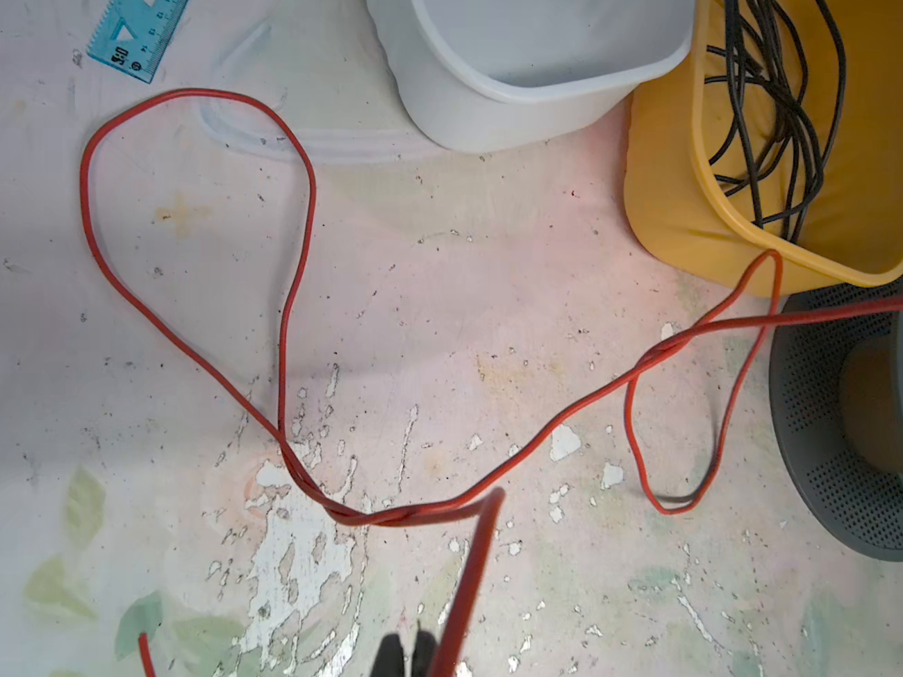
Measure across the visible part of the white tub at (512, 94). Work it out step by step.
Real size ≈ 15.8 cm
Edges: (379, 40), (691, 40)
Size in the image = 691 - 379 = 312 px
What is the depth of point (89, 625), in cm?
20.1
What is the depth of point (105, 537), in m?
0.21
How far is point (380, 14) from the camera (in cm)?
24.0
